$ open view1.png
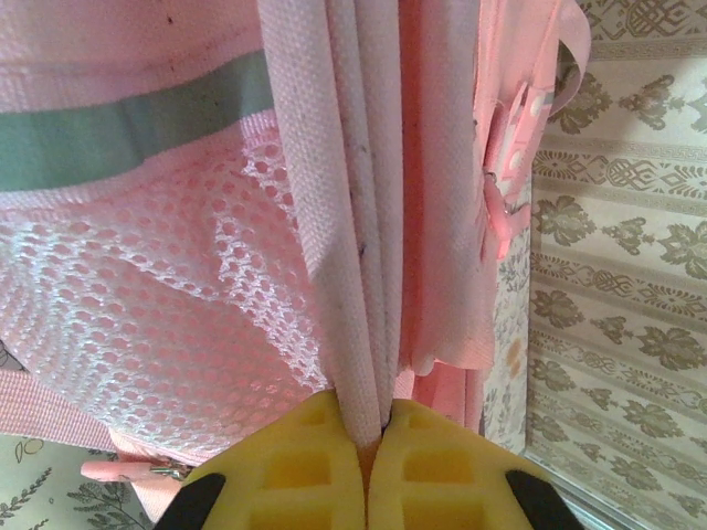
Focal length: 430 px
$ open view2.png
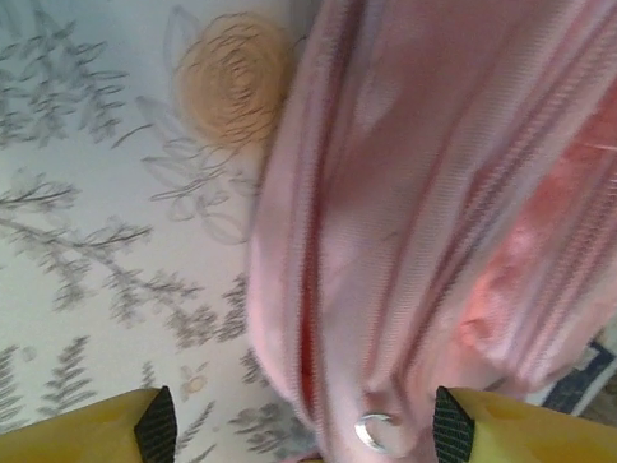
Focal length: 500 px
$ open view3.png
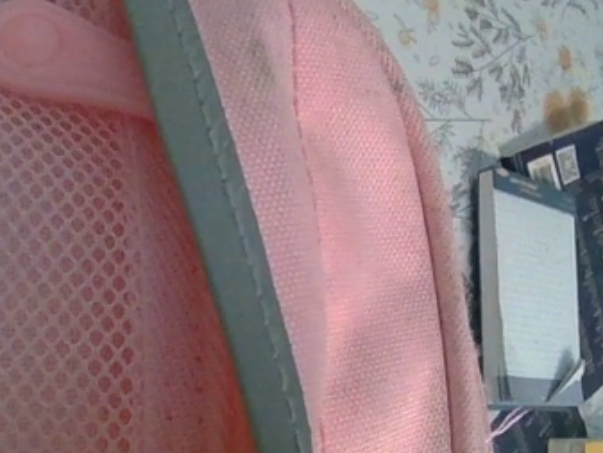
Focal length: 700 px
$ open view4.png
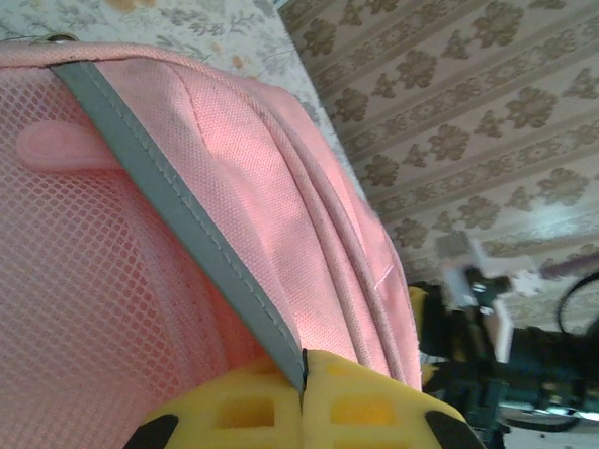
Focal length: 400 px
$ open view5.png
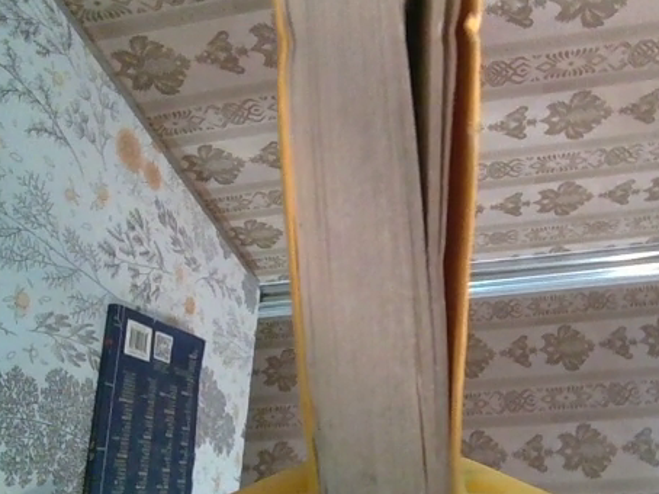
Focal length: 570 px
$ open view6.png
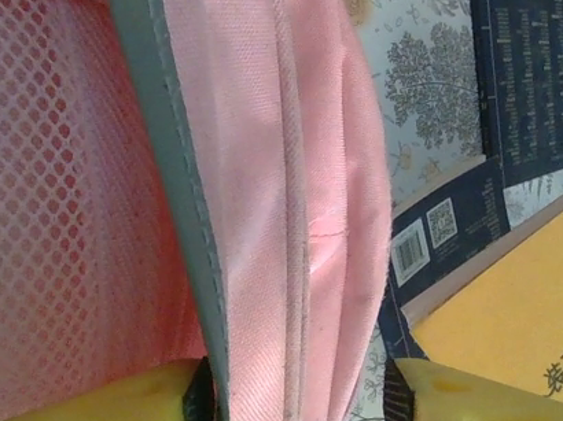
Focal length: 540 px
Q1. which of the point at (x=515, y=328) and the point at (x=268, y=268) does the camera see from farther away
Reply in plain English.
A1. It's the point at (x=515, y=328).

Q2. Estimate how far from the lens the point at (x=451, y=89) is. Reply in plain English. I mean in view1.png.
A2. About 8.9 cm from the camera.

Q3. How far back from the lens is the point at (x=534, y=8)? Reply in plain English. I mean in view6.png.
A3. 40.8 cm or so.

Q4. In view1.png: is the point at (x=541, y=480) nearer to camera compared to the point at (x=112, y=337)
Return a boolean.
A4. True

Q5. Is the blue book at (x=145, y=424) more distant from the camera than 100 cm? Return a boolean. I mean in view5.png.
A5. False

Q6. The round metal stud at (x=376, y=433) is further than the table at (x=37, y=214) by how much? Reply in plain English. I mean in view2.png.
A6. Estimated 3.0 cm.

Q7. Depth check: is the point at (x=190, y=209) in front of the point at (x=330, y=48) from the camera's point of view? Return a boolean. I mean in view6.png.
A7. True

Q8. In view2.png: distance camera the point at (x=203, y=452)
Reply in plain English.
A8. The camera is 21.7 cm from the point at (x=203, y=452).

